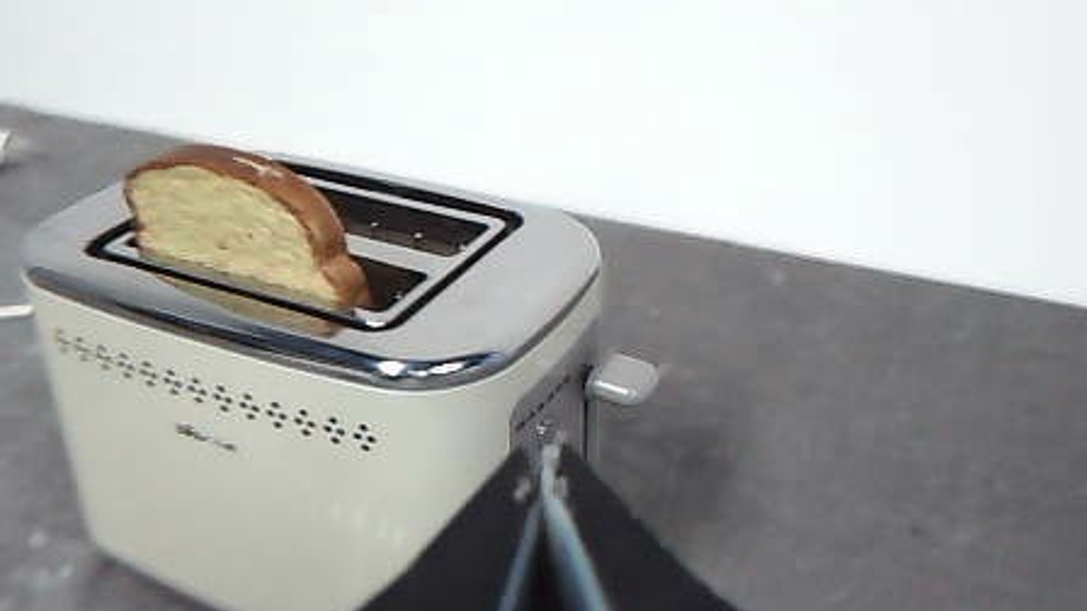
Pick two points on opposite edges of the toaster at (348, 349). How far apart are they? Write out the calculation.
Real size ≈ 26.9 cm
Edges: (74, 476), (594, 236)
Apparent size = √((594 - 74)² + (476 - 236)²) = 573 px
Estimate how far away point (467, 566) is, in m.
0.10
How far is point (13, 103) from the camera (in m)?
1.14
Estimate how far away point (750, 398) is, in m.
0.68
